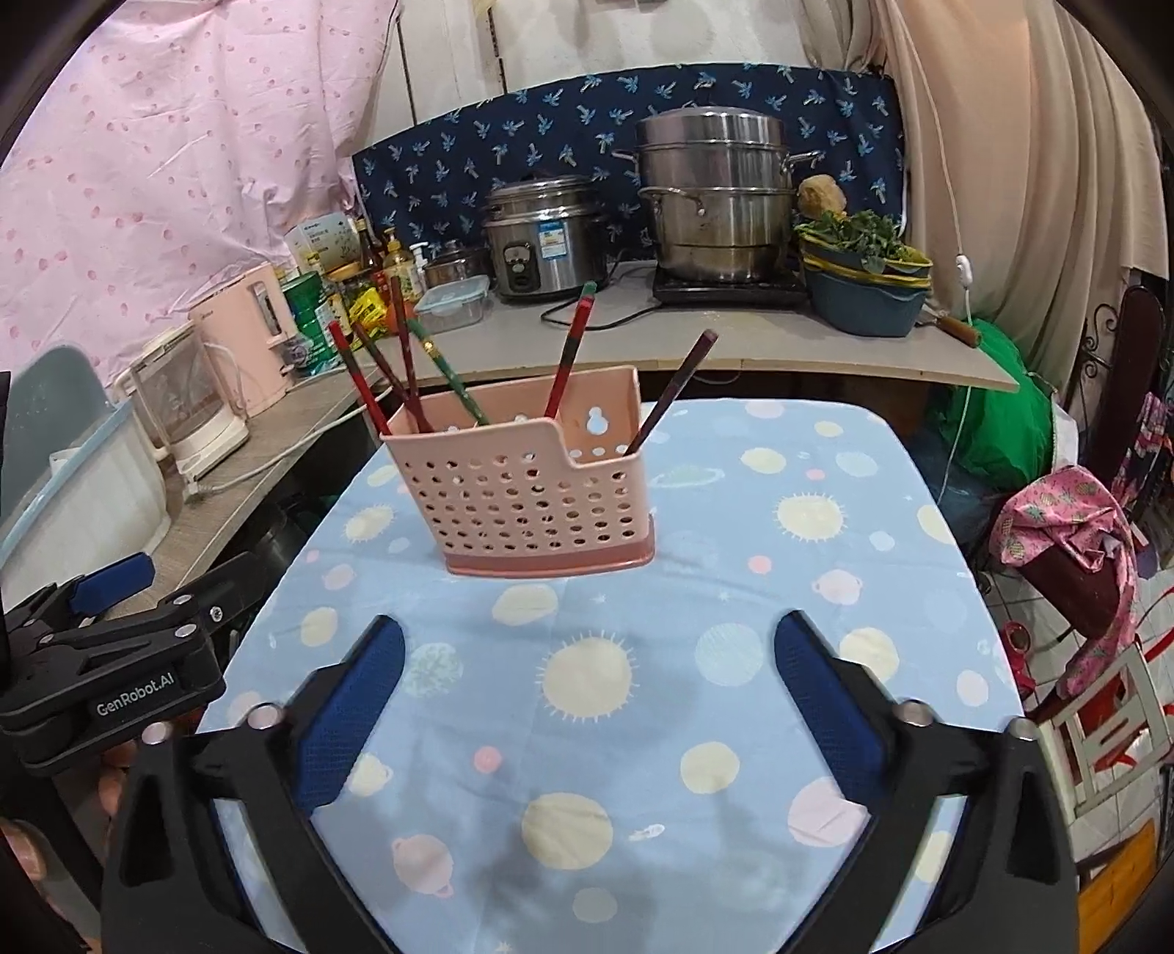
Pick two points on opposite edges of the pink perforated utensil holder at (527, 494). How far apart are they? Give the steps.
Actual span ≈ 15.9 cm
Opposite edges: (507, 382), (532, 576)
Span in the image = √((532 - 507)² + (576 - 382)²) = 196 px
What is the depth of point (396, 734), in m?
0.272
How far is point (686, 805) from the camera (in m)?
0.214
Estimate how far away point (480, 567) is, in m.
0.383
